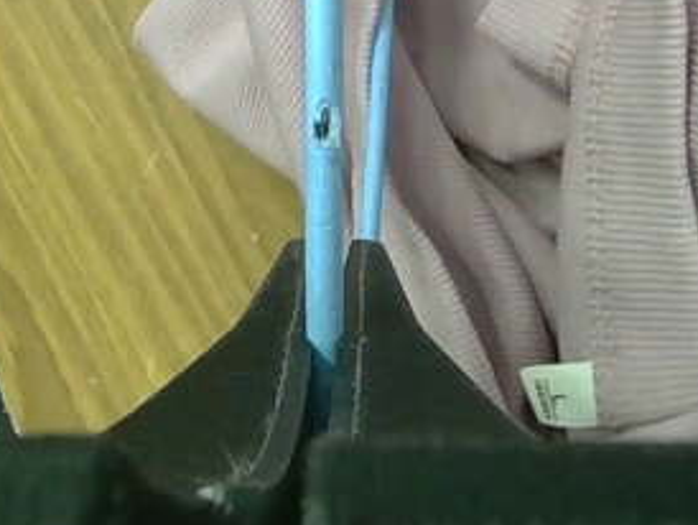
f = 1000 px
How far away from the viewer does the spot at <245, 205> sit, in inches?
10.5 in.

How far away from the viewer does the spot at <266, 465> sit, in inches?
2.9 in.

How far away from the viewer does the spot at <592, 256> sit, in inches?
7.1 in.

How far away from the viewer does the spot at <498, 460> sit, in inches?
1.4 in.

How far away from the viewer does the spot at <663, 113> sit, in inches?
6.5 in.

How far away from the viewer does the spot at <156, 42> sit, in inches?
10.5 in.

